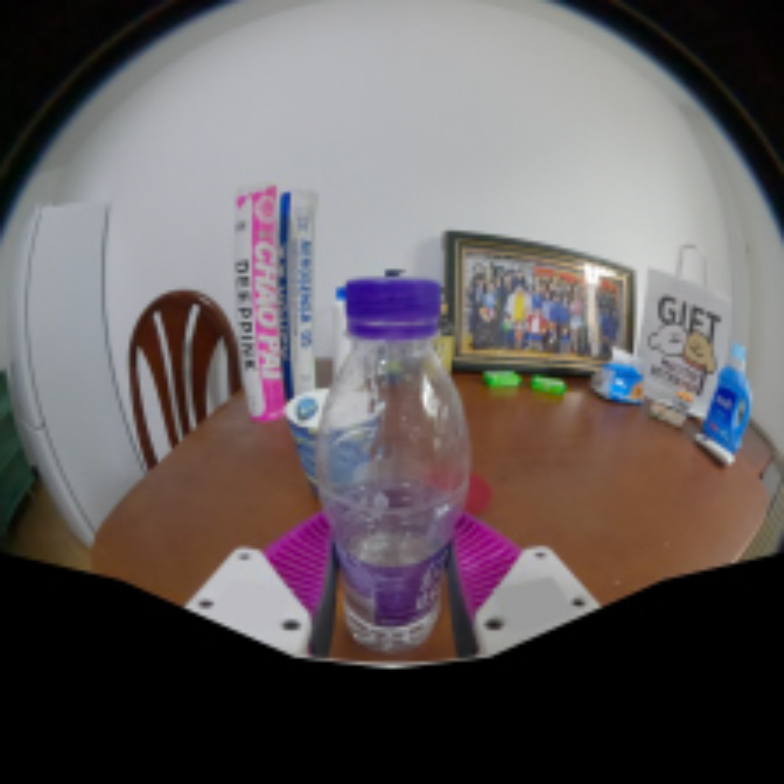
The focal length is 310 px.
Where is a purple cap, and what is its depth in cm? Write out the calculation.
Location: (390, 309)
Edges: (392, 278), (392, 337)
Apparent size = 337 - 278 = 59 px
True size ≈ 1.7 cm
Depth = focal length * true size / apparent size = 310 * 1.7 / 59 = 8.9 cm
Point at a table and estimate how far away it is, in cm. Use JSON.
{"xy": [596, 474], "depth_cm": 35.2}
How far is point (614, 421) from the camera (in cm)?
49.6
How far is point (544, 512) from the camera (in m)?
0.297
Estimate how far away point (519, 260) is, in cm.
67.3
